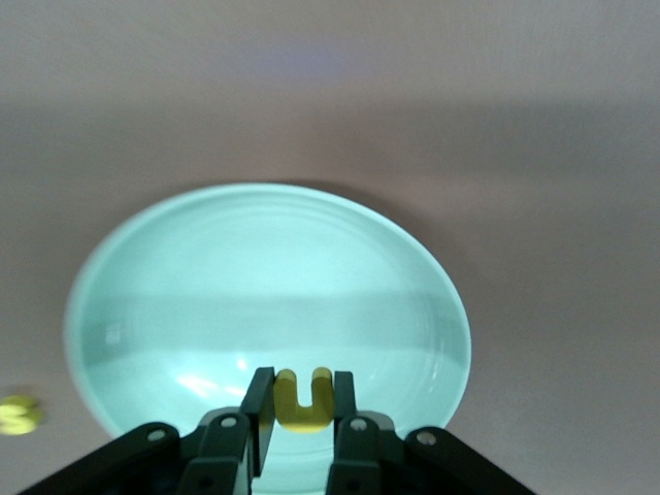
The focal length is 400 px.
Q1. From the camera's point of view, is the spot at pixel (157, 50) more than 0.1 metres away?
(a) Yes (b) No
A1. a

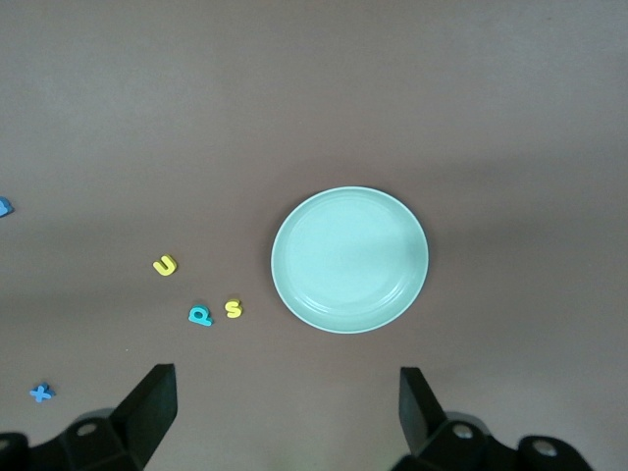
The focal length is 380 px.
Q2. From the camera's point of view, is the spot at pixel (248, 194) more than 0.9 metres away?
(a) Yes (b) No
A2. b

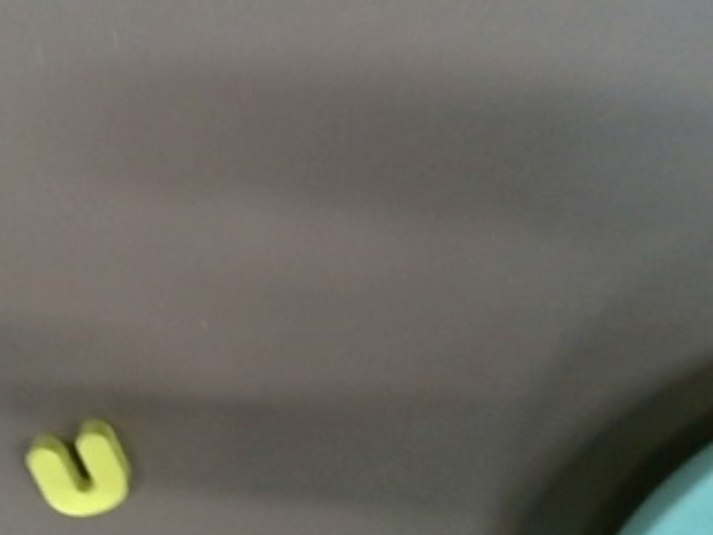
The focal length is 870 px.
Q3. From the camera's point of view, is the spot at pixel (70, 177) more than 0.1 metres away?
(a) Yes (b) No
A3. a

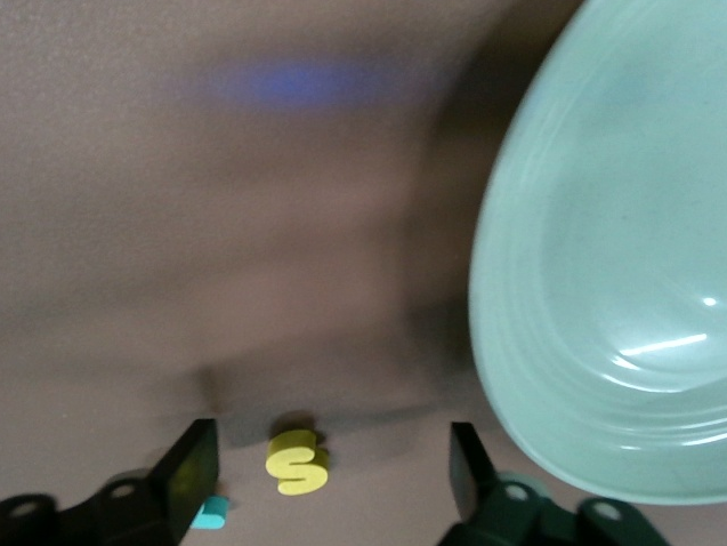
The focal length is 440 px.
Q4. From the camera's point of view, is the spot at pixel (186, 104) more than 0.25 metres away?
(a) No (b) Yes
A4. a

